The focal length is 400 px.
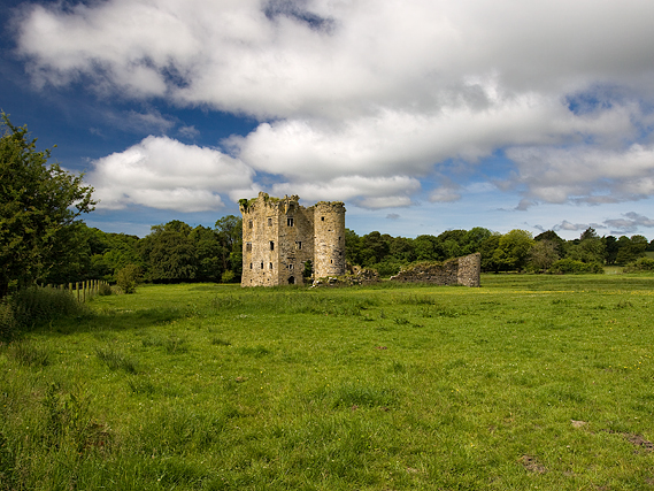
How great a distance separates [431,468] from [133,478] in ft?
11.8

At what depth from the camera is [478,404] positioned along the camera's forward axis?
7250mm

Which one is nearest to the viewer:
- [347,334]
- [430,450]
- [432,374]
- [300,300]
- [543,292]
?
[430,450]

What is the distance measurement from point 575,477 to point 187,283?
218 feet

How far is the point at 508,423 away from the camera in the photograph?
6.48m

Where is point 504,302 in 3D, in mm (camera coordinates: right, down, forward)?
(9635, 3148, 22179)

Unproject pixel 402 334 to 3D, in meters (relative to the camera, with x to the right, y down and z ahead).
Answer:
(2.59, 3.04, 13.82)

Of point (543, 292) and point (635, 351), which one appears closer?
point (635, 351)

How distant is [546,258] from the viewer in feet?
263

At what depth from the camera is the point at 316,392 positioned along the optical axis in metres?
7.71

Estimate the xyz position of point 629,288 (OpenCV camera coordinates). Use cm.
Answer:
(2266, 321, 3084)

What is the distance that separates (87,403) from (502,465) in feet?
20.8

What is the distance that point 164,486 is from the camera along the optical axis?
4567 mm

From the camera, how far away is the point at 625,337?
39.2 feet

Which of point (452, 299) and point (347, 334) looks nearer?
point (347, 334)

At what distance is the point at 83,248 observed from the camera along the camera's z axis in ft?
59.5

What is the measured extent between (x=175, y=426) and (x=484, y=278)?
179ft

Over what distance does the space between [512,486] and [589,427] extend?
90.3 inches

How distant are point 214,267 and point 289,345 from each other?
6190 cm

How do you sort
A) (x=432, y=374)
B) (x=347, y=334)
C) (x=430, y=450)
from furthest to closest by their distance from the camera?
(x=347, y=334)
(x=432, y=374)
(x=430, y=450)

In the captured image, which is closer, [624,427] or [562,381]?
[624,427]

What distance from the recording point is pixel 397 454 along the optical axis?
553 centimetres

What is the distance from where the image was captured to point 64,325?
15.0 meters
